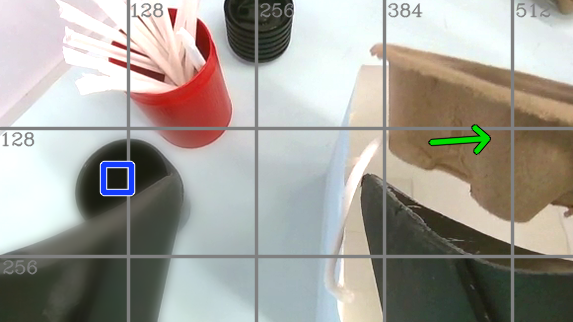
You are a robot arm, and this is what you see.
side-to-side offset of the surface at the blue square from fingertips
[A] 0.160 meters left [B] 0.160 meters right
A
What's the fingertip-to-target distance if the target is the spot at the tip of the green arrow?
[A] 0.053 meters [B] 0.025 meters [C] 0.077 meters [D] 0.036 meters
C
